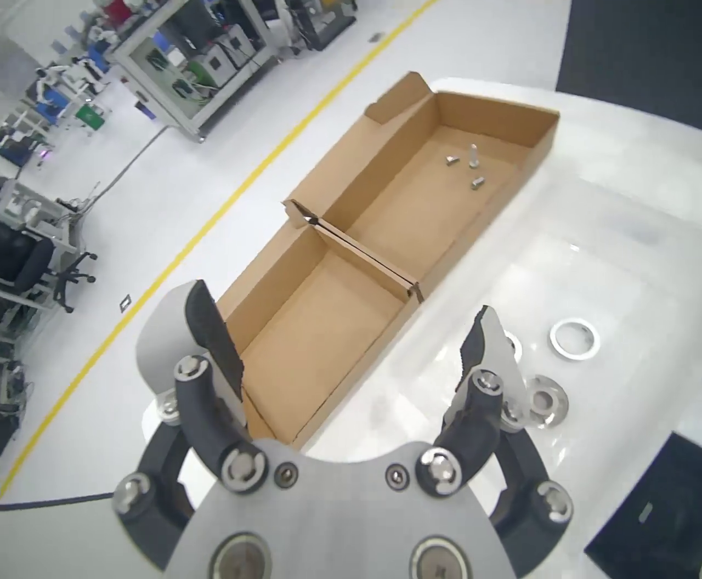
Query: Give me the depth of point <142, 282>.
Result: Around 2.050m.
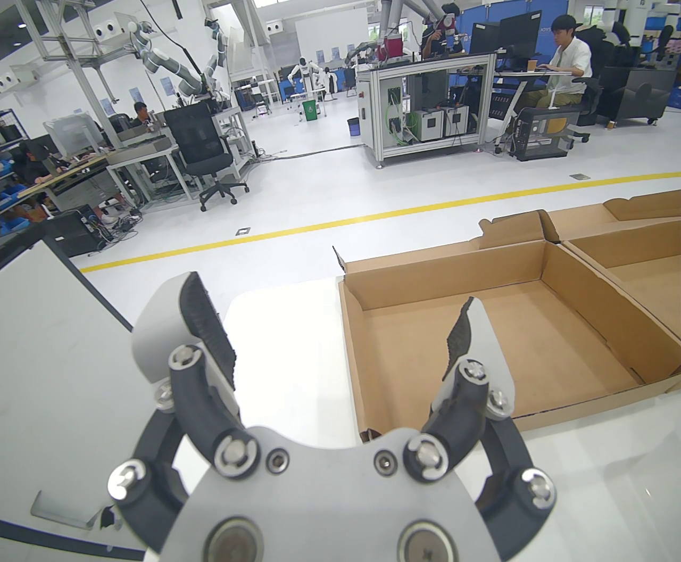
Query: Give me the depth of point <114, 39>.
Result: Around 2.960m.
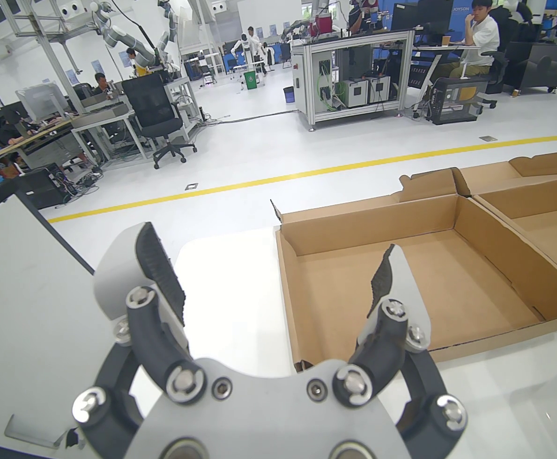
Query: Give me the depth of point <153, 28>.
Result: Around 3.788m.
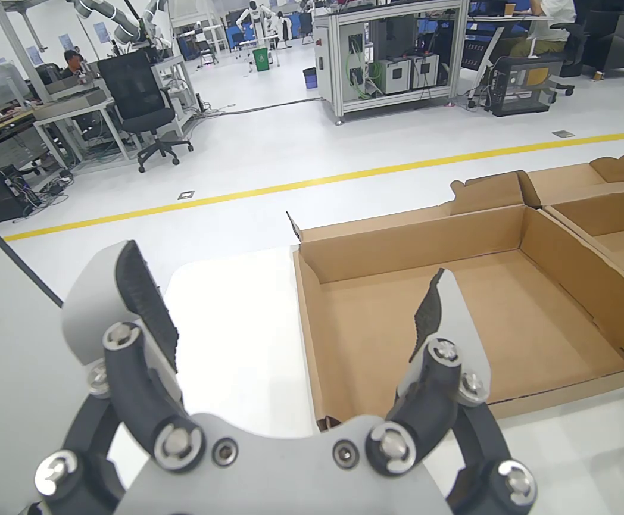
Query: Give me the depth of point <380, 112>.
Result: Around 3.049m.
